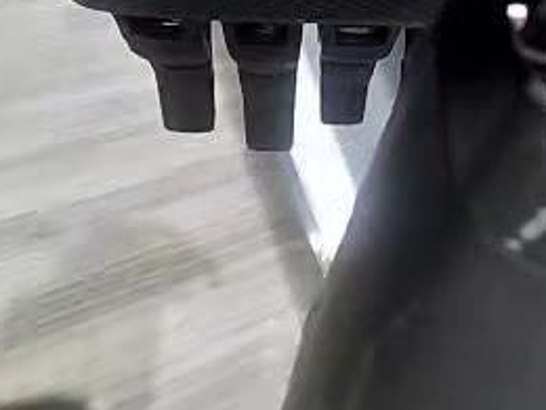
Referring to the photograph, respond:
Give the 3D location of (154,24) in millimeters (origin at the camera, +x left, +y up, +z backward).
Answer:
(22, 34, -120)

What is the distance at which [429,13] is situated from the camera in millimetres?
77

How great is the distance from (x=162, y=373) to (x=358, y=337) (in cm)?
55.3

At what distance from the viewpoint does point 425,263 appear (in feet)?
0.210

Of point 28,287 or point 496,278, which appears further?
point 28,287

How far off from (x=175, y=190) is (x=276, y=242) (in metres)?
0.113

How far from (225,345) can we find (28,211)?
0.710 feet

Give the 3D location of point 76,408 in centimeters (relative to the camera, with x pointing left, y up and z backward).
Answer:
(16.2, -16.8, -57.6)

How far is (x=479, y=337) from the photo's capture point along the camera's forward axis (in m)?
0.063

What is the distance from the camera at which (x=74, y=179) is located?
61.0 centimetres

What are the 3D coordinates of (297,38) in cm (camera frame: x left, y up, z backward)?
(-0.5, 3.8, -14.3)

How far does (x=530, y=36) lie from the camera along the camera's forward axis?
0.058 m

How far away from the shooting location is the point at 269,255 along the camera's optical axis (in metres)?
0.648

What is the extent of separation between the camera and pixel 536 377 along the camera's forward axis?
6.4 cm

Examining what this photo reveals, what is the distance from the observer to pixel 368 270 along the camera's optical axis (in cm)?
7.3

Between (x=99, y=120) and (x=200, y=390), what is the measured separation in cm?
26.9

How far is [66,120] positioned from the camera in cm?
61.8

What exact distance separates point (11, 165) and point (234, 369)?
275 millimetres

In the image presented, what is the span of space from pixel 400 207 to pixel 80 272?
56.4 centimetres

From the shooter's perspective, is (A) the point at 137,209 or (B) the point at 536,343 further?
(A) the point at 137,209

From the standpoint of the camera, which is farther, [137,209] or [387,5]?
[137,209]
